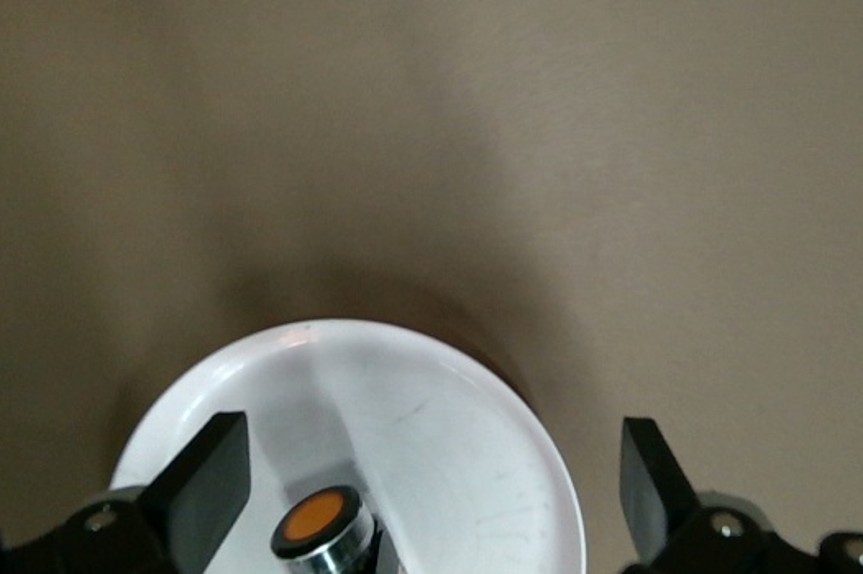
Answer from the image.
- Advance the TCP 1 inch along its approach direction: would it remain short of the orange switch located at (319, 527)?
- yes
- How far left/right, up/down and in/out from the fingertips is the small pale plate located at (465, 446)?
- 0.2 inches to the right / 1.9 inches down / 3.3 inches forward
- does the gripper's pointing line pass within 1.3 inches of the orange switch located at (319, 527)
- no
